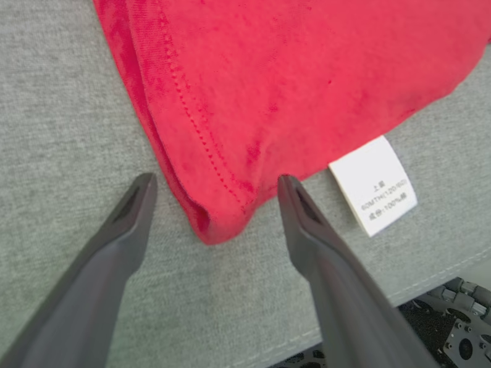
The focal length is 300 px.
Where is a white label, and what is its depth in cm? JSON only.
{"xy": [373, 185], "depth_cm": 11.7}
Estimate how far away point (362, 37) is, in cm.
12.7
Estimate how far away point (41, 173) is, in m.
0.091
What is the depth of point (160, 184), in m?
0.102
